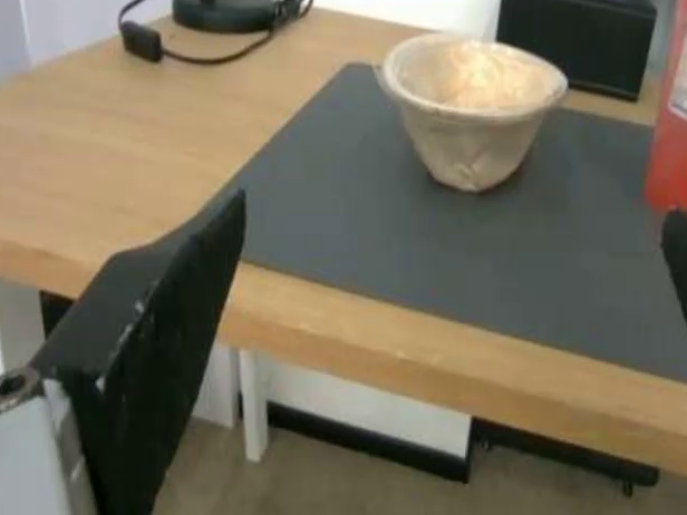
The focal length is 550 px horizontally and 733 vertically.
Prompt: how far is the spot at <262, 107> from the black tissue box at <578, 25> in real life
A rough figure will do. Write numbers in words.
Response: Forty-two centimetres

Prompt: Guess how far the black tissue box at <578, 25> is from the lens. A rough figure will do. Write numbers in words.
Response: Sixty-seven centimetres

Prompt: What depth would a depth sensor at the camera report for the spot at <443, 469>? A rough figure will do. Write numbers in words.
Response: One hundred twenty-six centimetres

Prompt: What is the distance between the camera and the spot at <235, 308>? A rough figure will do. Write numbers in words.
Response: Thirty-three centimetres

